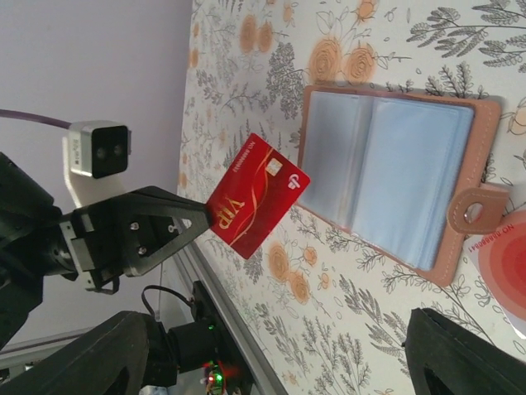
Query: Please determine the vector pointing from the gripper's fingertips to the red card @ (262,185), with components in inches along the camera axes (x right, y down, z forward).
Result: (-0.4, -1.8, 6.2)
